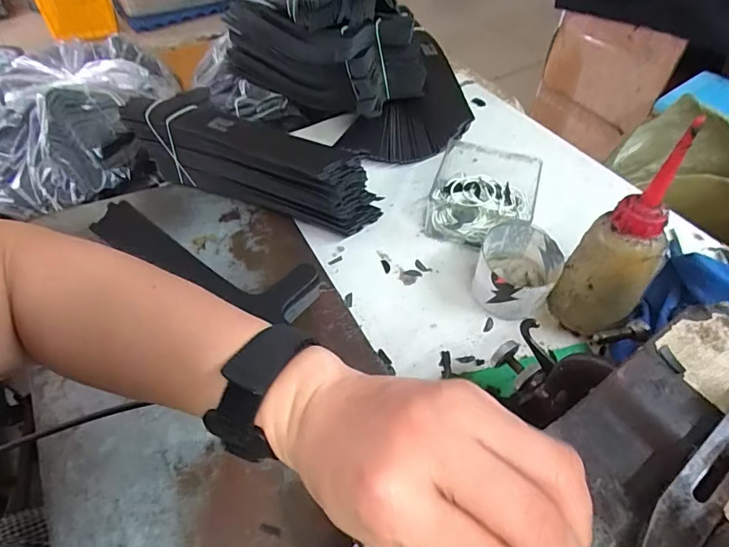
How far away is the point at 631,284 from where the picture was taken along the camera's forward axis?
1.141 ft

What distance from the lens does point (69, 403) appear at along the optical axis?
0.360 m

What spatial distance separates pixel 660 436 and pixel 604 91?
1.516 m

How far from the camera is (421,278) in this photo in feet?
1.445

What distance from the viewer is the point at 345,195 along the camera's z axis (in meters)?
0.433

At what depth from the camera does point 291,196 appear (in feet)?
1.493

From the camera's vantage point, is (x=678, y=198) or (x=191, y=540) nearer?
(x=191, y=540)

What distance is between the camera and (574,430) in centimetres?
21.3

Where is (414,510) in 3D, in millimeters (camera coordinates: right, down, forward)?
(15, 72, 141)

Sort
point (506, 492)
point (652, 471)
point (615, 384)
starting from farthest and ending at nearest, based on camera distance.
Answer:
point (615, 384) → point (652, 471) → point (506, 492)

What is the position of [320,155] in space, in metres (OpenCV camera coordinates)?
(-0.039, -0.106, 0.414)

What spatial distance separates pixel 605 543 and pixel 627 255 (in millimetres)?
218

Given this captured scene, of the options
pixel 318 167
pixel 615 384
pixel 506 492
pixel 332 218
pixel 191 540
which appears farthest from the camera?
pixel 332 218

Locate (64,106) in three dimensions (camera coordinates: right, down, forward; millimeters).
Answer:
(-330, -184, 508)

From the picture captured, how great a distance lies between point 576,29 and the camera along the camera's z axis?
1395mm

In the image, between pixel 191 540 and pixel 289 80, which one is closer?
pixel 191 540

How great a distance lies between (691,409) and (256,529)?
0.869 ft

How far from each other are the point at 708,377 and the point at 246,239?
38.0 cm

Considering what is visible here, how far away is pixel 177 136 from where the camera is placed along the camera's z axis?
45.4cm

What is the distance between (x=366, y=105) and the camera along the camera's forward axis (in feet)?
1.642

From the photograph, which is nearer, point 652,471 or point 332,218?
point 652,471

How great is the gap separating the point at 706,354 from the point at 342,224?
306 millimetres

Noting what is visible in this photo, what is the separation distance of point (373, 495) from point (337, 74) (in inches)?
19.41
